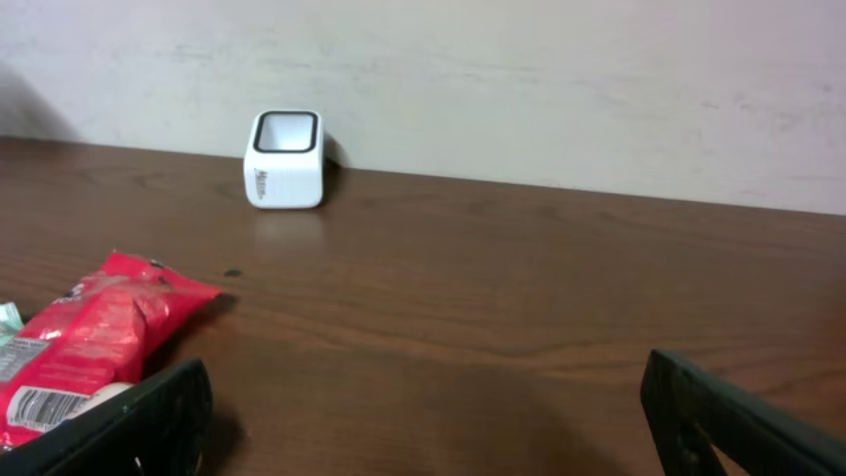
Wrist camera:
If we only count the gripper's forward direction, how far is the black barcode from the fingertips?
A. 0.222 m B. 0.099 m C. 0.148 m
B
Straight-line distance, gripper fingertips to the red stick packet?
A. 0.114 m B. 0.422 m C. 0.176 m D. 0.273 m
D
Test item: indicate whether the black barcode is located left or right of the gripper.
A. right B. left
B
